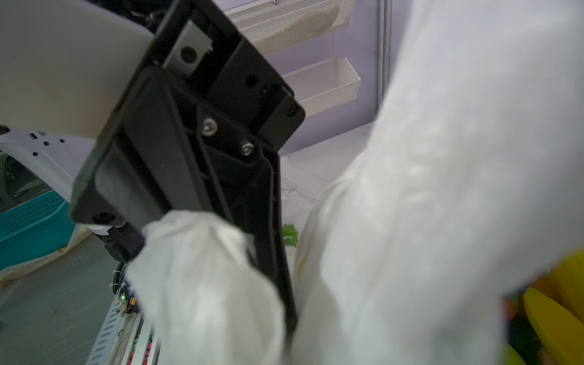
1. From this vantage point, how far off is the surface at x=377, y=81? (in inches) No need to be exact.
28
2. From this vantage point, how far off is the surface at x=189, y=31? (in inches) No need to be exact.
3
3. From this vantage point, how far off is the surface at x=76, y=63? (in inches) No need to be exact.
3
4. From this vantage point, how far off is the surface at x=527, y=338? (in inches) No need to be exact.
9
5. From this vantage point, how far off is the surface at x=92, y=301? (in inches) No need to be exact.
18
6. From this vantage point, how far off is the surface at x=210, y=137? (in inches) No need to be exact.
3
